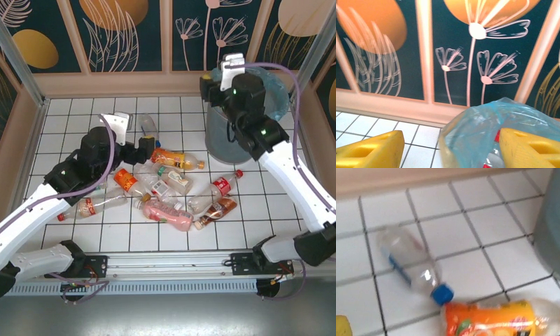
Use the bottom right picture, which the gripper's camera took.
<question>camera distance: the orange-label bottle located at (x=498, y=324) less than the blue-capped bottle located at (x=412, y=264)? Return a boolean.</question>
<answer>True</answer>
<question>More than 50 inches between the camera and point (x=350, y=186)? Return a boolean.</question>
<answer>False</answer>
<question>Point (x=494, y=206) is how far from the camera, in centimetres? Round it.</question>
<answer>59 centimetres.</answer>
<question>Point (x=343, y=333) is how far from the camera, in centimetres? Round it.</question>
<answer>10 centimetres.</answer>
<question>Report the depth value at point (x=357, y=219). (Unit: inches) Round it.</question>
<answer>22 inches.</answer>
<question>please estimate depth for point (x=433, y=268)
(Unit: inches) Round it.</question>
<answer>19 inches.</answer>
